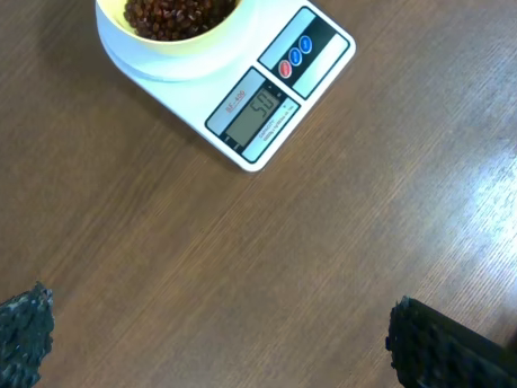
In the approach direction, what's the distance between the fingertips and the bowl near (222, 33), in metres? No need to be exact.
The bowl near (222, 33) is 0.23 metres ahead.
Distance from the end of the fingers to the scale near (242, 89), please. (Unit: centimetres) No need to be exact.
25 centimetres.
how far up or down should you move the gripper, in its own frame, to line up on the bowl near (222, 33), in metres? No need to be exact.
Move 0.05 metres up.
